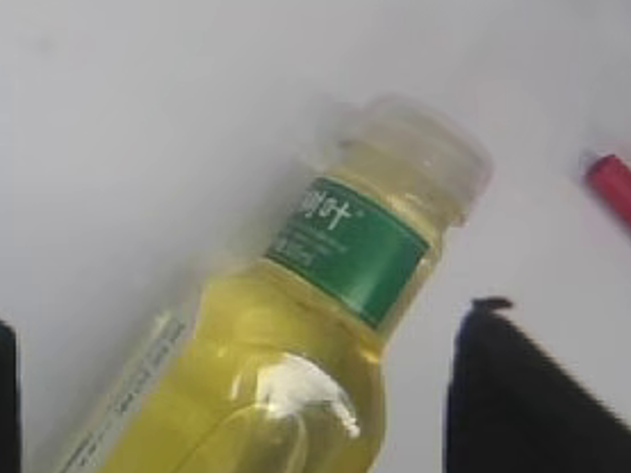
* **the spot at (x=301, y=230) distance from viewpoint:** 305 mm
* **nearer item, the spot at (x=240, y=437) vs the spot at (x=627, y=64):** The spot at (x=240, y=437)
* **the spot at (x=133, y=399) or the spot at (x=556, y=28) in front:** The spot at (x=133, y=399)
